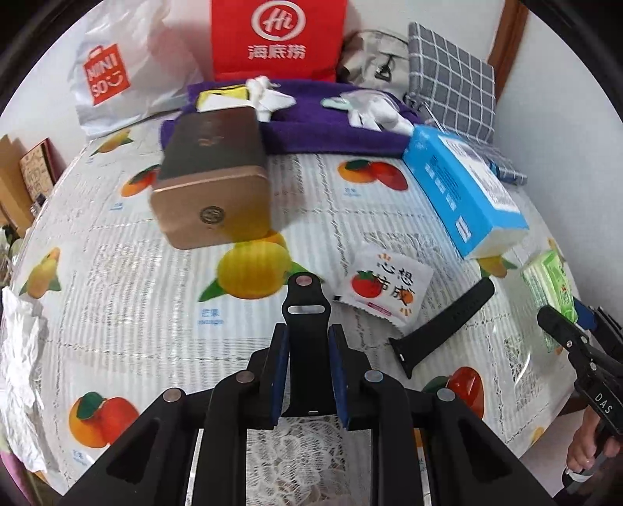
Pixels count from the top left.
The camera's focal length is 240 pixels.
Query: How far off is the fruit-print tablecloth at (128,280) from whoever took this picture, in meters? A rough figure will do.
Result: ~0.15 meters
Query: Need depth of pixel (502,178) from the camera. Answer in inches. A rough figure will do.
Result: ~12 inches
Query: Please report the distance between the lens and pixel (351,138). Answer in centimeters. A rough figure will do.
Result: ~24 centimeters
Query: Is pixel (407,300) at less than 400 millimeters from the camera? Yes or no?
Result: yes
